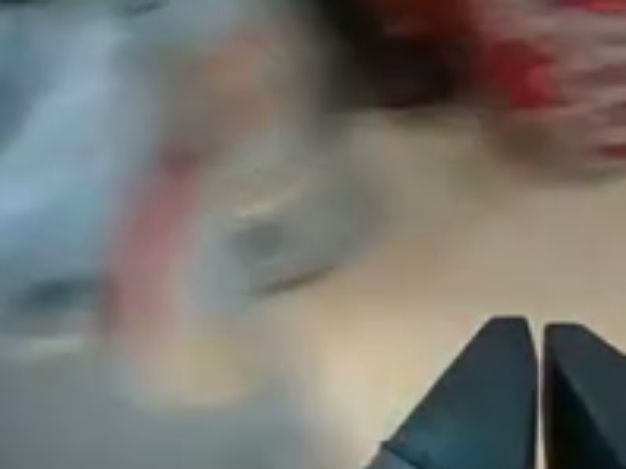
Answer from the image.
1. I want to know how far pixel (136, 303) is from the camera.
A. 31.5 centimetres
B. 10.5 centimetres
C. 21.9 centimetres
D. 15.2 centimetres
B
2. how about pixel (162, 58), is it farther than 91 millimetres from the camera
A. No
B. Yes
B
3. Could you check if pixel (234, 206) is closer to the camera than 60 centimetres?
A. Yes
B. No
A
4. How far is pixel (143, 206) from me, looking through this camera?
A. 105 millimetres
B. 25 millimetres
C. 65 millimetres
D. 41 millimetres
A
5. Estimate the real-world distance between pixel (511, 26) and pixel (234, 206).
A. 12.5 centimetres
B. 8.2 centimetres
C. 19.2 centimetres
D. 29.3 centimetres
B
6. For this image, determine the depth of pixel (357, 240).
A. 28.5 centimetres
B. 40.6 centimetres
A
